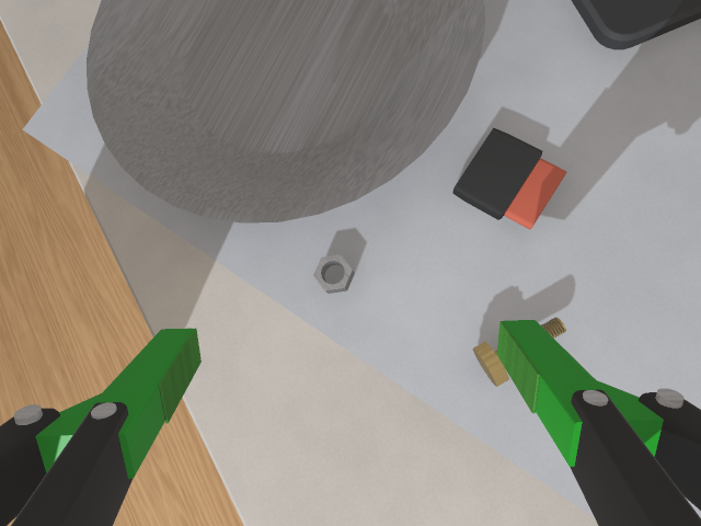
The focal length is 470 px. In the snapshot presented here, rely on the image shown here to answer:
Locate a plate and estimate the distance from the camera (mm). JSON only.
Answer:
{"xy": [276, 96], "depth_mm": 195}

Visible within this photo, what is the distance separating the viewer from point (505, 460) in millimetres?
156

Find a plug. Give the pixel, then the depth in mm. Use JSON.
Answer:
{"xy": [509, 180], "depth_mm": 169}

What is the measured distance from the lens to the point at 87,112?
0.699 ft

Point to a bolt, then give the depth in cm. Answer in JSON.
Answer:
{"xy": [495, 364], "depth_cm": 14.9}

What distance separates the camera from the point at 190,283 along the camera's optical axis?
0.614 ft

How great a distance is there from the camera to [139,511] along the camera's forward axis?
110.1cm

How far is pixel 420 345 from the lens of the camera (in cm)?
16.8

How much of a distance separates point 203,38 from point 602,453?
21.4cm

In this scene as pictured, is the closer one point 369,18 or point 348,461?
point 348,461

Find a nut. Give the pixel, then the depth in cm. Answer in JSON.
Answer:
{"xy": [325, 265], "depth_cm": 17.5}

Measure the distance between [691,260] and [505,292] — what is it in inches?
2.50

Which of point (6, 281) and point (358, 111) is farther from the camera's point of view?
point (6, 281)

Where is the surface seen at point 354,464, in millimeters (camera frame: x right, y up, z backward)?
(1, -70, -163)

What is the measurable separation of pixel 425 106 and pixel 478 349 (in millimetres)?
88

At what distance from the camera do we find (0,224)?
133.9 cm

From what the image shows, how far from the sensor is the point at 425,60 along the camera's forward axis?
7.08 inches

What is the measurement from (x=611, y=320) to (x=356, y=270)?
0.299 feet

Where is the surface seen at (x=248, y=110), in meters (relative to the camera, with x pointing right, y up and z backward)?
(-0.043, 0.064, -0.196)

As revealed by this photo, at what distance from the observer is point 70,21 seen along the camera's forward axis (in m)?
0.227

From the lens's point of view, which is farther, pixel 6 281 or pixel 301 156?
pixel 6 281
